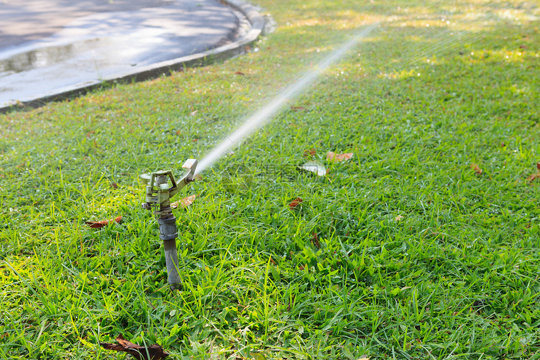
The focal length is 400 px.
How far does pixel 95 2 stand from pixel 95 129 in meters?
7.16

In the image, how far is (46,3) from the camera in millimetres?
9875

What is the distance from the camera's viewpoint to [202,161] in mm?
2828

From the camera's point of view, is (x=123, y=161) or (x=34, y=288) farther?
(x=123, y=161)

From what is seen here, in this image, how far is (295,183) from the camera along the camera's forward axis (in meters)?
2.65

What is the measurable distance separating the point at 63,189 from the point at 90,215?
0.42 metres

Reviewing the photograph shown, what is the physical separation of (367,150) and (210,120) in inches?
57.1

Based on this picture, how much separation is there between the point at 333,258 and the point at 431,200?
90cm

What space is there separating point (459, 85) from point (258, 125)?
7.75ft

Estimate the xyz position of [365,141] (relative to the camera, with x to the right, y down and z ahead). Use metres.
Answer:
(0.76, -0.31, 3.22)

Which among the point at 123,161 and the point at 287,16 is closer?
the point at 123,161

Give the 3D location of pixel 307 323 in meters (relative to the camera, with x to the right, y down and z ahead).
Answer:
(0.16, 0.61, 1.72)

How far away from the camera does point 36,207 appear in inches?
97.4

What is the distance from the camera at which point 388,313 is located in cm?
176

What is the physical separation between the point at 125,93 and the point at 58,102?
0.69m

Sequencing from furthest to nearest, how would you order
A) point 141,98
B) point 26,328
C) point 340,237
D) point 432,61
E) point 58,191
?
point 432,61 > point 141,98 > point 58,191 > point 340,237 > point 26,328

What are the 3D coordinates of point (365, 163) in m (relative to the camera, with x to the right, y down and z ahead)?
(0.68, -0.12, 2.88)

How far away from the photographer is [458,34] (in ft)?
21.1

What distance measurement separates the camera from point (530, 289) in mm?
1911

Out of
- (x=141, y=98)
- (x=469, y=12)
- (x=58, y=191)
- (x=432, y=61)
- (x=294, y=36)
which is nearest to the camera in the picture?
(x=58, y=191)

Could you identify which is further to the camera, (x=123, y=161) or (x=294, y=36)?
(x=294, y=36)

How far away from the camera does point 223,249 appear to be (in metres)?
2.09

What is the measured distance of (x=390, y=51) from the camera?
18.3ft
